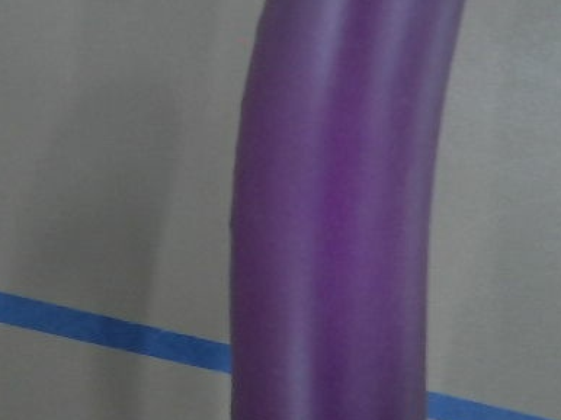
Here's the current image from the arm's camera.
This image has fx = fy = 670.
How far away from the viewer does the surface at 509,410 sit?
Around 24.7 cm.
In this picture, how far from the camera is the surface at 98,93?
About 23.4 cm from the camera.
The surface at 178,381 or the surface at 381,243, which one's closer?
Going with the surface at 381,243.
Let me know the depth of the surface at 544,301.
I'd estimate 25.2 cm.
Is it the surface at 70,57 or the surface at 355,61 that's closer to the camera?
the surface at 355,61
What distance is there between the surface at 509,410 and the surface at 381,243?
Looks like 17.2 cm.
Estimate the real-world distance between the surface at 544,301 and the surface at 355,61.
roughly 18.3 cm
